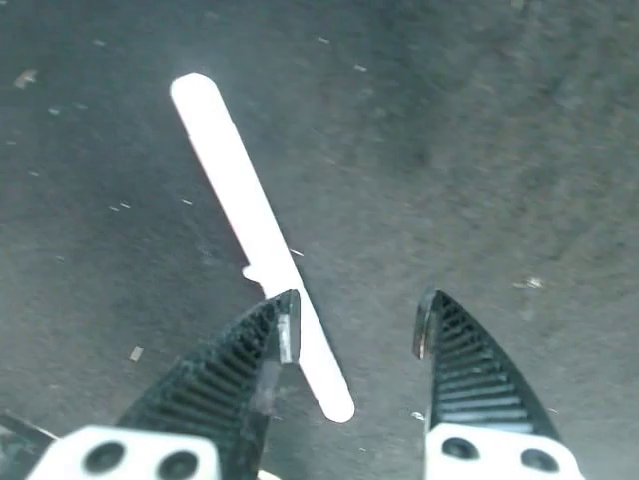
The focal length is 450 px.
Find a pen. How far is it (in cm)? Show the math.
Pixel: (250, 215)
Edges: (245, 256), (284, 240)
Span in the image = √((284 - 245)² + (256 - 240)²) = 42 px
Physical span ≈ 1.6 cm
Depth = focal length × physical span / span in the image = 450 × 1.6 / 42 = 17.1 cm
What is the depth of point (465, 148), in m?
0.15
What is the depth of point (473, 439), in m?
0.08
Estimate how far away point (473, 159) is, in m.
0.15
